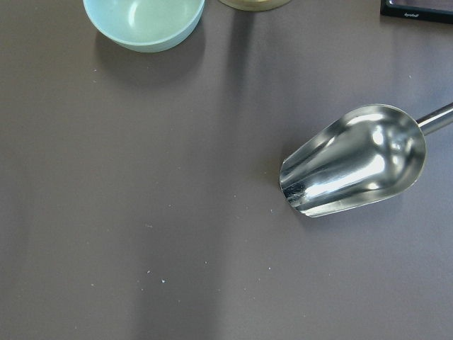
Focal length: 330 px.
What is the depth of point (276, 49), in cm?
39.4
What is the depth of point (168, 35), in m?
0.394
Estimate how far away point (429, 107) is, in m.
0.375
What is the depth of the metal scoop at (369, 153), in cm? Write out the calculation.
Physical size ≈ 15.1 cm
Opposite edges: (279, 180), (424, 138)
Size in the image = sqrt((424 - 279)^2 + (180 - 138)^2) = 151 px
Distance from the camera = focal length * physical size / size in the image = 330 * 15.1 / 151 = 33.0 cm
